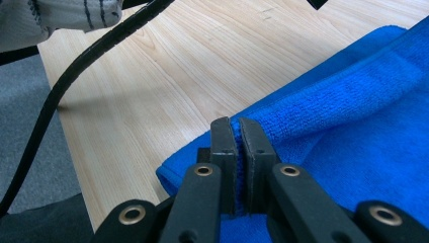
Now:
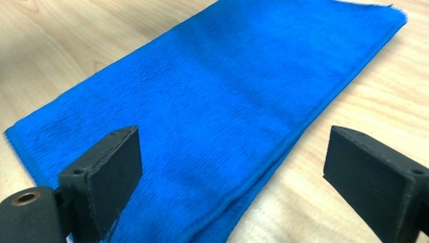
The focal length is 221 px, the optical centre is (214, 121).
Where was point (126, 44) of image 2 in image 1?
[245, 97]
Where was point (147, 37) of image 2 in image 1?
[263, 93]
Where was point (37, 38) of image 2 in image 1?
[158, 77]
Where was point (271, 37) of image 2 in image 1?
[403, 118]
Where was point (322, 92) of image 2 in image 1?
out of view
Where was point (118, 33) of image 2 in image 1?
[235, 84]
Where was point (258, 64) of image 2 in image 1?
[395, 149]
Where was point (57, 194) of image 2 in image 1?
on the gripper
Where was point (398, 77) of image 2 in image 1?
out of view
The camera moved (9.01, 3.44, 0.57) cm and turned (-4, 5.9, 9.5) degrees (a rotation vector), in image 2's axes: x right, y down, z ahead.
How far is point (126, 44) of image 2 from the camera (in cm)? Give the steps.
Same point in image 1: (245, 97)
Lens distortion: small
With the camera's turn undone = (245, 97) rotated by (4, -5.9, -9.5) degrees = (217, 79)
Shift in x = 217 - 126 = 91 px
Pixels from centre = 217 - 214 = 3 px
Depth = (focal length · move right - pixels from centre · move ahead) / shift = (221 · 9.01 - 3 · 0.57) / 91 = (1991.21 - 1.71) / 91 = 1989.5 / 91 = 21.9 cm
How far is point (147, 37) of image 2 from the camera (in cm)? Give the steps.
Same point in image 1: (263, 93)
Lens distortion: small
With the camera's turn undone = (263, 93) rotated by (4, -5.9, -9.5) degrees = (234, 72)
Shift in x = 234 - 147 = 87 px
Pixels from centre = 234 - 214 = 20 px
Depth = (focal length · move right - pixels from centre · move ahead) / shift = (221 · 9.01 - 20 · 0.57) / 87 = (1991.21 - 11.4) / 87 = 1979.81 / 87 = 22.8 cm
